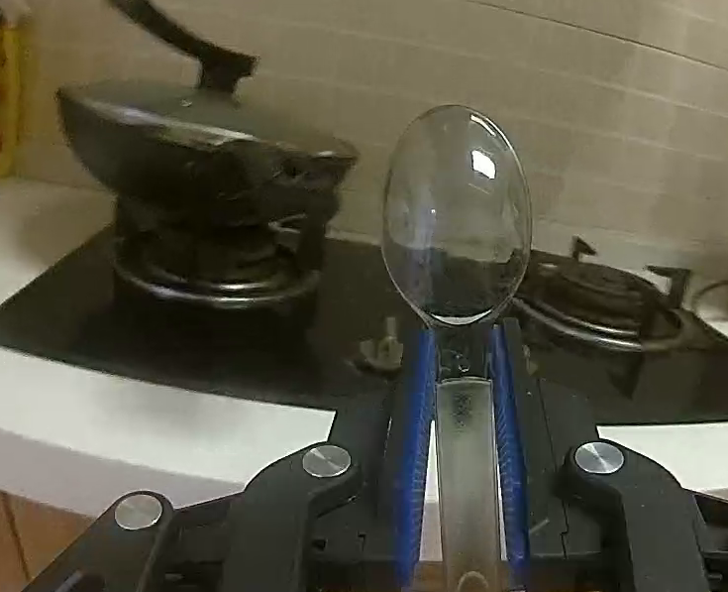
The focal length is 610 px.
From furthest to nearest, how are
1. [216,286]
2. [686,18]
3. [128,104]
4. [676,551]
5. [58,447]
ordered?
1. [686,18]
2. [216,286]
3. [128,104]
4. [58,447]
5. [676,551]

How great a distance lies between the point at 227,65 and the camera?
561mm

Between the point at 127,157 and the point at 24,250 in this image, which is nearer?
the point at 127,157

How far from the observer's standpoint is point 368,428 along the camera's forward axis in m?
0.10

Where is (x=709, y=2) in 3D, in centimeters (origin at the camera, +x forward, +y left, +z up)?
(79.9, -56.5, 47.5)

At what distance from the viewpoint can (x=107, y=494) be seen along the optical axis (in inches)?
12.92

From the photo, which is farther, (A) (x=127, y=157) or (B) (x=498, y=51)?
(B) (x=498, y=51)

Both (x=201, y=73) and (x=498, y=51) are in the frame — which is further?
(x=498, y=51)

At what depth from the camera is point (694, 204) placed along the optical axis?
919 millimetres

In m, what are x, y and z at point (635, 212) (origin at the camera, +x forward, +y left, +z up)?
(0.921, -0.444, 0.129)

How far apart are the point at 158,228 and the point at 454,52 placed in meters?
0.50

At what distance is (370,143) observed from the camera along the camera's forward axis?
872mm

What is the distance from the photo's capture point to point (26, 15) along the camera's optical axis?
2.501 ft

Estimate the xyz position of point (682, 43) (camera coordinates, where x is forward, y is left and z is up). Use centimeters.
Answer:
(82.4, -51.3, 40.2)

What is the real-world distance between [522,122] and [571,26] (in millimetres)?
170

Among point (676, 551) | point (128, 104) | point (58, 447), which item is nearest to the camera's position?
point (676, 551)

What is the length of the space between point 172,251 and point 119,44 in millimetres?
432

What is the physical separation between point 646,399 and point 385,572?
46.7 centimetres

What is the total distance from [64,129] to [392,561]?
54.8cm

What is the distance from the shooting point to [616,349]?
0.57 meters

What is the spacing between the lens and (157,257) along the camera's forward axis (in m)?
0.58

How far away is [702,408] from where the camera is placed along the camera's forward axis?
0.46 m

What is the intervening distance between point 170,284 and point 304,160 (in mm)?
176
